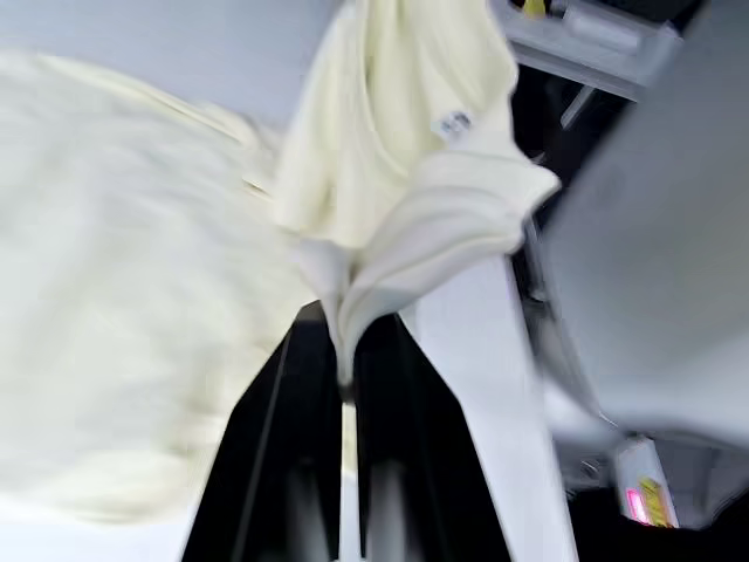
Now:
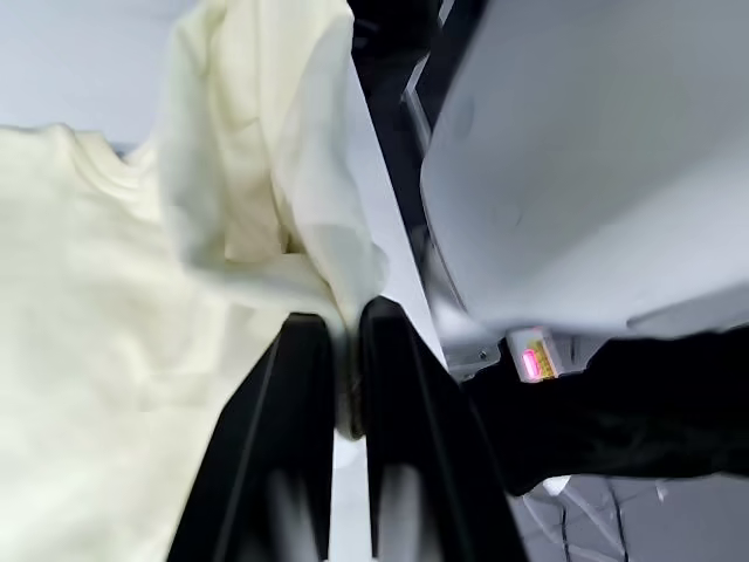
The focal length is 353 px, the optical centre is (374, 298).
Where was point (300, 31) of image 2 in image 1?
[490, 96]
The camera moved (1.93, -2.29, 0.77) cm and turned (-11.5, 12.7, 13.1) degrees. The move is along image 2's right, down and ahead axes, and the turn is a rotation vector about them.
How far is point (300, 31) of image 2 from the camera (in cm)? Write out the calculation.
In image 1: (490, 96)
Lens distortion: small
With the camera's turn undone = (490, 96) rotated by (11.5, -12.7, -13.1) degrees = (357, -17)
Shift in x = 357 − 300 = 57 px
Pixels from centre = 357 − 374 = -17 px
Depth = (focal length × move right − pixels from centre × move ahead) / shift = (353 × 1.93 − (-17) × 0.77) / 57 = (681.29 − (-13.09)) / 57 = 694.38 / 57 = 12.2 cm
